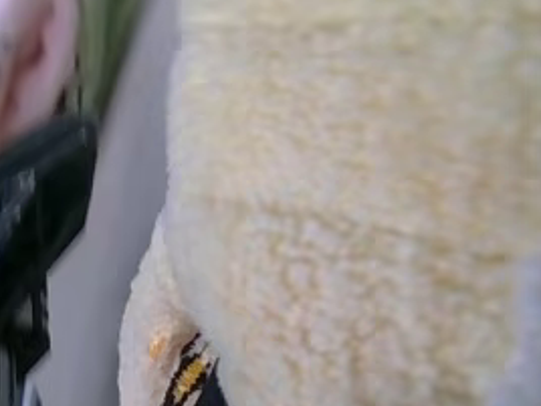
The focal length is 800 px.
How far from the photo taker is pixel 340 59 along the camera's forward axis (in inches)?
2.60

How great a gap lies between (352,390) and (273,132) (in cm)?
2.2

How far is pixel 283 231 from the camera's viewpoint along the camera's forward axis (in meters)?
0.062

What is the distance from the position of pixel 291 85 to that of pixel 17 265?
18.8 cm

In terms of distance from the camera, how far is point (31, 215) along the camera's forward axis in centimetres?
22.5

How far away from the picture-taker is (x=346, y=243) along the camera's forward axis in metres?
0.061

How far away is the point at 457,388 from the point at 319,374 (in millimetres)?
10

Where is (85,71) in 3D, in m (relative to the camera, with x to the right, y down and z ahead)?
(-0.105, -0.074, 0.457)

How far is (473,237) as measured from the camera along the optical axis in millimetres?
64

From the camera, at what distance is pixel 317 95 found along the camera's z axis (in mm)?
66

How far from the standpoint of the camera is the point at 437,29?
2.69 inches

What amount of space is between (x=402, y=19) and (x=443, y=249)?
19 mm

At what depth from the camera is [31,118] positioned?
447 millimetres

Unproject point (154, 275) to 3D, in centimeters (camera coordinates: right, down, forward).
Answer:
(-1.8, 1.1, 12.2)

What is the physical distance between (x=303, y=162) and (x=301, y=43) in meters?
0.011

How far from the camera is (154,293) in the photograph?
0.395 ft

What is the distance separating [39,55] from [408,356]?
1.339ft

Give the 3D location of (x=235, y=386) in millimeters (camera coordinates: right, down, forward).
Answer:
(-3, 15, 63)
